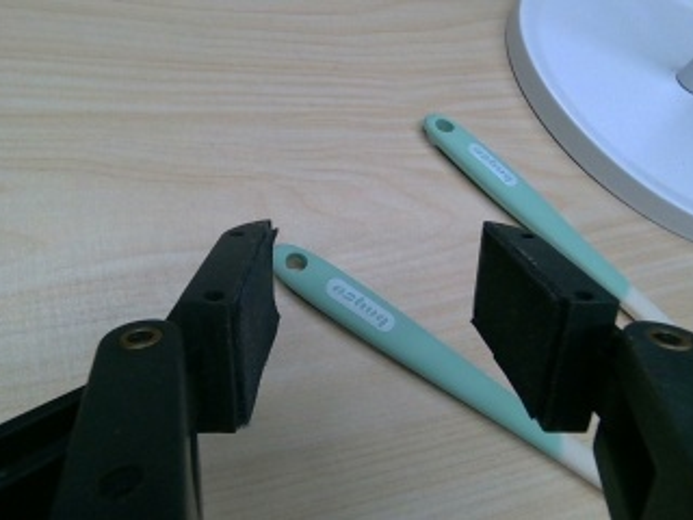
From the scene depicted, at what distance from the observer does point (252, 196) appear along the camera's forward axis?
0.548 ft

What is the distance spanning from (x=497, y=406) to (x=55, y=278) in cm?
13.9

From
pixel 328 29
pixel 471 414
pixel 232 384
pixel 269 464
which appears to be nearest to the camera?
pixel 232 384

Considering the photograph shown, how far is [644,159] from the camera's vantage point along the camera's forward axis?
8.44 inches

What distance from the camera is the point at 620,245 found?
7.84 inches

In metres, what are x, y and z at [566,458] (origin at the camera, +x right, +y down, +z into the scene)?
(0.067, 0.061, 0.143)

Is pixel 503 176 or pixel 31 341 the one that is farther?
pixel 503 176

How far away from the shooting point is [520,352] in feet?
0.297

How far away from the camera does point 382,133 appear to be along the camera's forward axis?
198 mm

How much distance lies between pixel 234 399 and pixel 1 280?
9.9cm

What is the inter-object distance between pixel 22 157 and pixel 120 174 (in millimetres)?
31

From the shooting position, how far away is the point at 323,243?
0.165 metres

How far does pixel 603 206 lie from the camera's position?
0.208 metres

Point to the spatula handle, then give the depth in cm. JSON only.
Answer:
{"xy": [516, 189], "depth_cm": 18.9}

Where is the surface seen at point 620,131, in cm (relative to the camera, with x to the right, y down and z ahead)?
(12.9, -6.1, 22.0)

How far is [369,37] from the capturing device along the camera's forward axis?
8.90 inches

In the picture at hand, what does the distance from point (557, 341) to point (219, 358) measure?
0.185 feet

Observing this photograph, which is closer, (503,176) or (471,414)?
(471,414)

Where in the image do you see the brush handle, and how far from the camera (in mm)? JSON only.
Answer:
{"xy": [364, 308], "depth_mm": 149}
